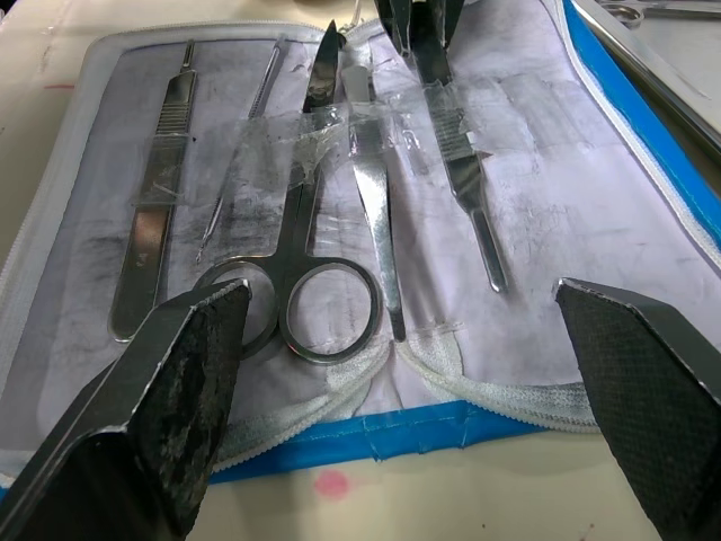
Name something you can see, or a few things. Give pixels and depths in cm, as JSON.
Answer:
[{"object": "instruments", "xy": [295, 230], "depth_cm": 10.8}]

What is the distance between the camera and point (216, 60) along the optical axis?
15.2cm

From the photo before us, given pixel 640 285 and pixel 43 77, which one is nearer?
pixel 640 285

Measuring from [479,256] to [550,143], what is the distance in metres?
0.046

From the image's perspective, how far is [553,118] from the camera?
0.424 ft

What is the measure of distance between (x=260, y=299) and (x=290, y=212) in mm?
25

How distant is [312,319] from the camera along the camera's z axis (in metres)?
0.094

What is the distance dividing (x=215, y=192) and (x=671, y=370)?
10.5cm

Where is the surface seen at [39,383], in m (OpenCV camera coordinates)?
(-0.063, 0.024, 0.086)

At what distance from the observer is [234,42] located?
0.524 ft

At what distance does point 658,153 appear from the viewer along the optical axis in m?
0.118

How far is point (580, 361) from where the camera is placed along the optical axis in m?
0.085

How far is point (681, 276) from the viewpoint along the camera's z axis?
99mm

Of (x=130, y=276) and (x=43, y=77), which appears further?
(x=43, y=77)

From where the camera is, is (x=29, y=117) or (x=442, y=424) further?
(x=29, y=117)

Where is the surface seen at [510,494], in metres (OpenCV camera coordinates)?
(0.027, 0.041, 0.077)

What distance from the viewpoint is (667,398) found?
0.210 ft

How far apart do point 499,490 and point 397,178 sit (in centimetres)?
7.5
